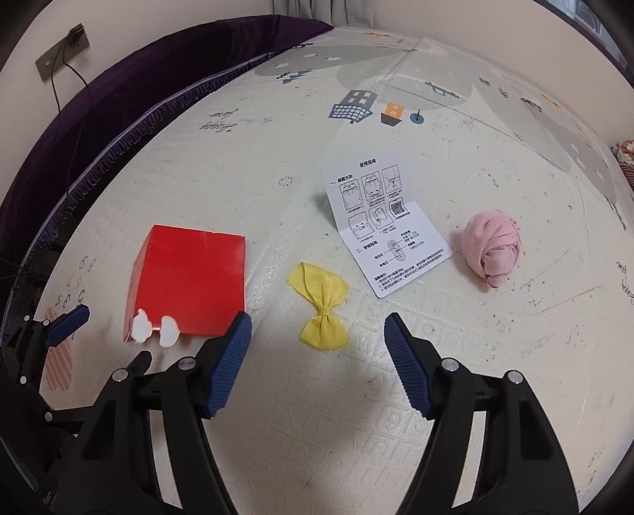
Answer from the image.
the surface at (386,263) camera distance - 20 centimeters
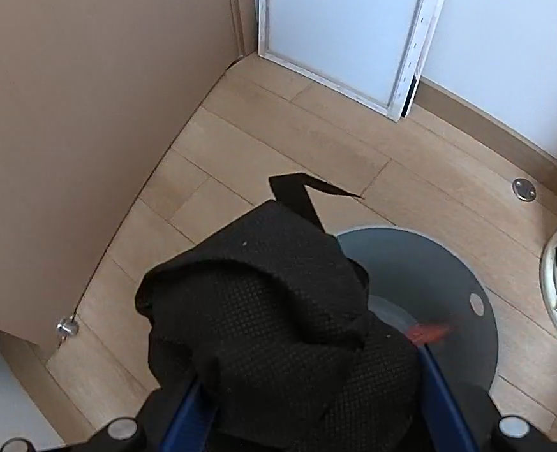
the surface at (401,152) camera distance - 74 centimeters
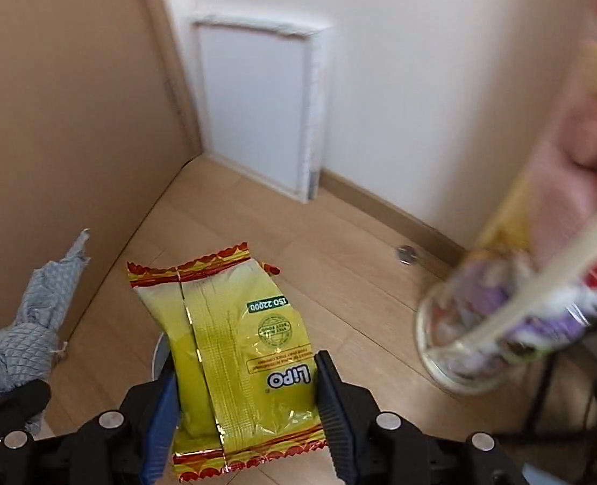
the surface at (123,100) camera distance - 64 centimeters
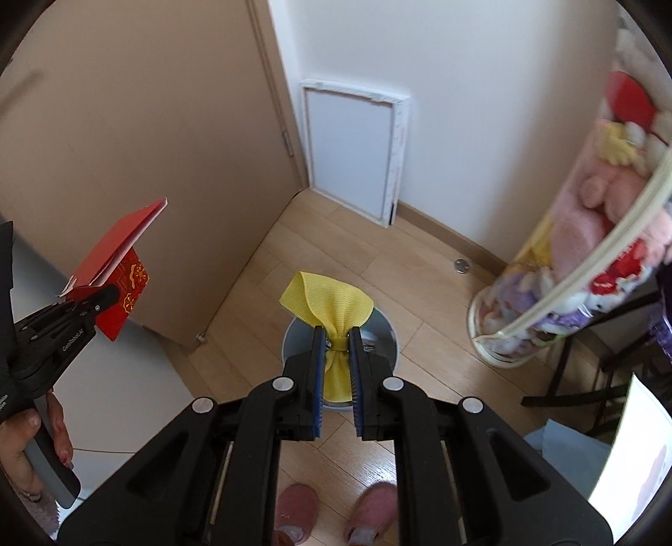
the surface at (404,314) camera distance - 76 centimeters
